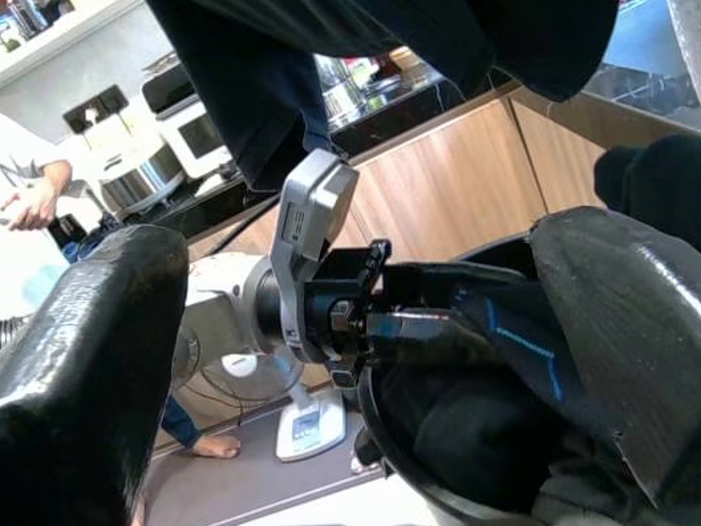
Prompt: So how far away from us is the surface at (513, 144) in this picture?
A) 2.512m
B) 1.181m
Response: B)

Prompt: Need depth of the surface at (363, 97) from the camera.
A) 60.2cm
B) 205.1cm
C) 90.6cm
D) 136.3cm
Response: D)

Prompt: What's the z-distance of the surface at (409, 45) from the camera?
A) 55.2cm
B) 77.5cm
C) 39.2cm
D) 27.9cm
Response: D)

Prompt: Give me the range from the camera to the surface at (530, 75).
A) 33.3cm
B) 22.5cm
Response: A)

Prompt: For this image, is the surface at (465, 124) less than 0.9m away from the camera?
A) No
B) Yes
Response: A)

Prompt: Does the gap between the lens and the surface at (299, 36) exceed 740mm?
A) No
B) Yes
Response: A)

